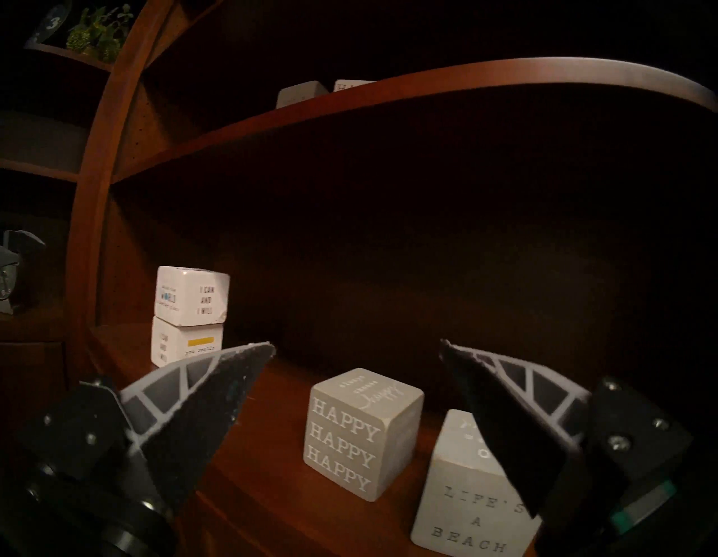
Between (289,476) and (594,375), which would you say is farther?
(594,375)

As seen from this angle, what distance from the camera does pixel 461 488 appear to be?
139 mm

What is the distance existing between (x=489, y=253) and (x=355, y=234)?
0.225 m

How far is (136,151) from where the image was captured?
0.511 m

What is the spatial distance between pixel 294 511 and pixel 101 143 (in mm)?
710

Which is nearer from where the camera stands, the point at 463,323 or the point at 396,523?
the point at 396,523

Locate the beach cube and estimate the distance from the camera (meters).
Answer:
(465, 505), 0.137 meters

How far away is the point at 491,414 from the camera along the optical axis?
0.077m

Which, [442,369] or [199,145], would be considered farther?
[442,369]

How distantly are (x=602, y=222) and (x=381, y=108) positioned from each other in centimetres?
32.8

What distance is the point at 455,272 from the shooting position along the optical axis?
39.8 centimetres

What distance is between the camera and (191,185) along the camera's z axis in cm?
43.2

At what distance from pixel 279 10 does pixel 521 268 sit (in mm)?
507

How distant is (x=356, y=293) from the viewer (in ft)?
1.588

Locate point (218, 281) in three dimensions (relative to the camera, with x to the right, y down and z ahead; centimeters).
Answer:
(-20.1, 1.1, 39.1)

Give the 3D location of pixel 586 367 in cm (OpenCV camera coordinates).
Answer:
(29.6, 12.0, 30.3)

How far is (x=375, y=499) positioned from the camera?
0.628 feet
